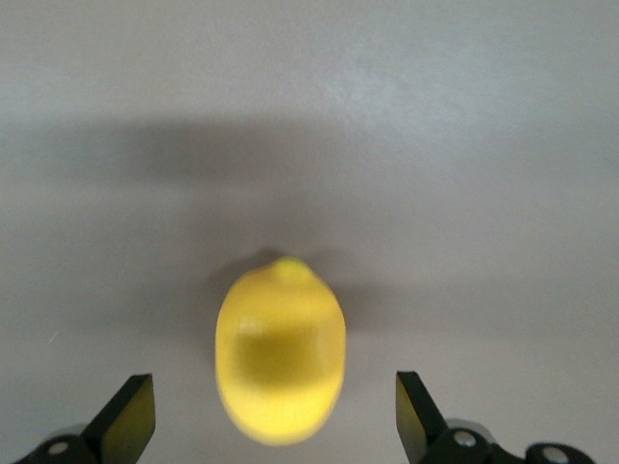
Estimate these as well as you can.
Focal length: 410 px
- I want the one farther from the camera, the spot at pixel (x=262, y=251) or the lemon at (x=280, y=361).
A) the lemon at (x=280, y=361)
B) the spot at pixel (x=262, y=251)
- B) the spot at pixel (x=262, y=251)
- Any idea how far the lemon at (x=280, y=361) is from the spot at pixel (x=105, y=359)?
A) 5.9 cm
B) 2.7 cm
C) 13.0 cm
D) 28.6 cm
- C) 13.0 cm
- Please compute the straight-line distance between the spot at pixel (x=581, y=318) and the spot at pixel (x=519, y=373).
A) 2.2 cm
B) 4.8 cm
- B) 4.8 cm
- Which object, the spot at pixel (x=278, y=51) or the spot at pixel (x=581, y=318), has more distance to the camera?
A) the spot at pixel (x=278, y=51)
B) the spot at pixel (x=581, y=318)
- B) the spot at pixel (x=581, y=318)
